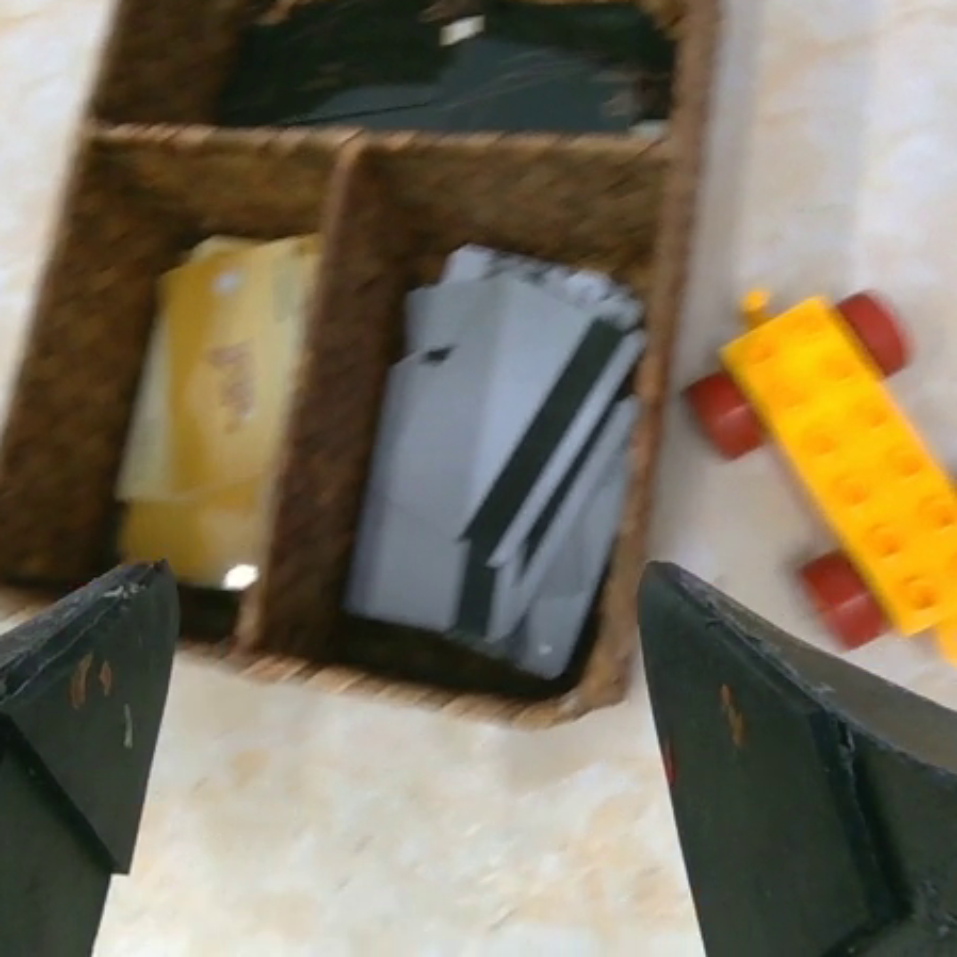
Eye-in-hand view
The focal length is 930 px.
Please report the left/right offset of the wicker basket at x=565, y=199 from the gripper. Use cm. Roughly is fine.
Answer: right: 5
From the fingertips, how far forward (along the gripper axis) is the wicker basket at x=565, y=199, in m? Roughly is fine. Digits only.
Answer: 0.16
